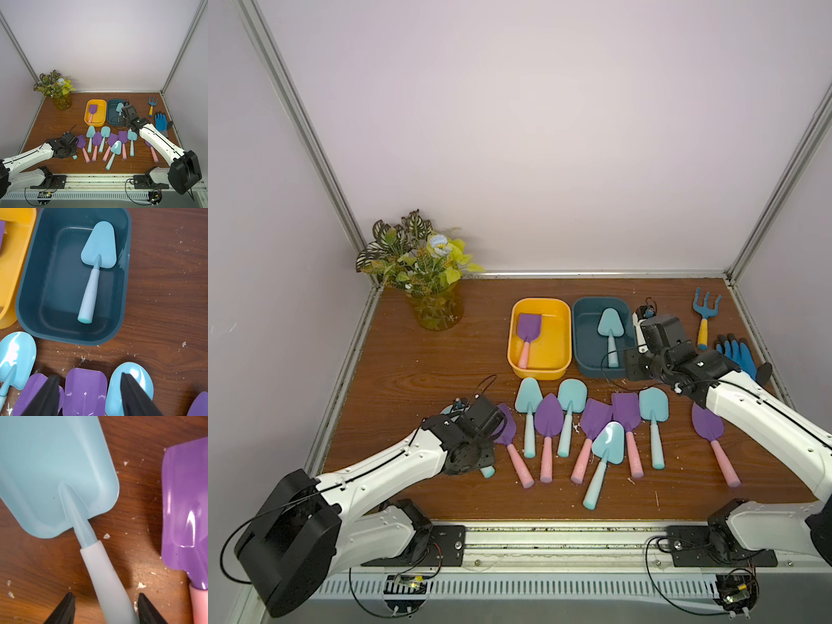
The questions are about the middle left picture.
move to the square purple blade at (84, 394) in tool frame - 0.5 centimeters to the left, then 13.8 centimeters down, then 8.1 centimeters forward.
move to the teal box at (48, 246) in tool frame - 8.1 centimeters to the left, then 6.2 centimeters up, then 24.5 centimeters forward.
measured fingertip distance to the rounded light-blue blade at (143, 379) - 17.7 centimeters.
